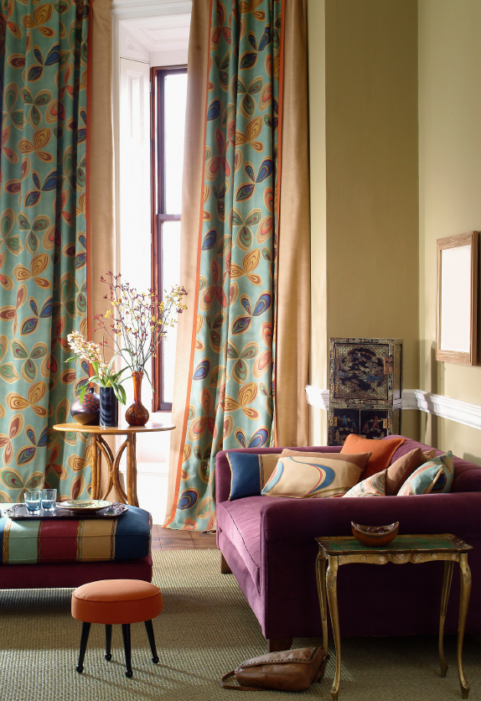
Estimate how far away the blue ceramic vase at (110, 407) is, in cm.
450.8
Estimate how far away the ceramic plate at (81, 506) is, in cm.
338.9
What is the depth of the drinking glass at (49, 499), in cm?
337.3
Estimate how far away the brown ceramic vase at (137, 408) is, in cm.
454.7
